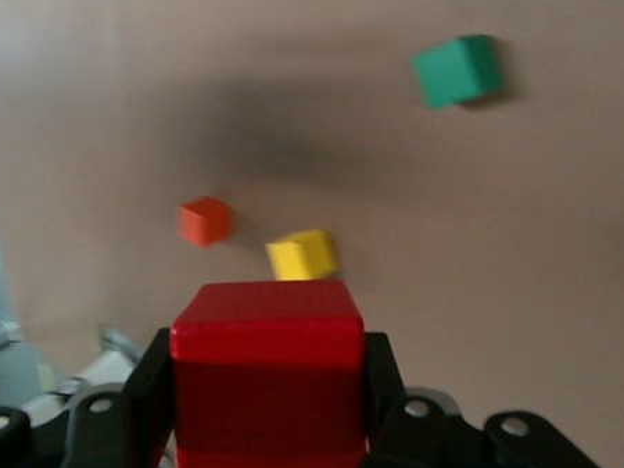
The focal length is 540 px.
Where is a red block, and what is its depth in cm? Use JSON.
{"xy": [203, 218], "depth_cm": 73.4}
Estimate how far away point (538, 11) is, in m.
0.433
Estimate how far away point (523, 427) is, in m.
0.105
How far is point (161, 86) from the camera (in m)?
0.802
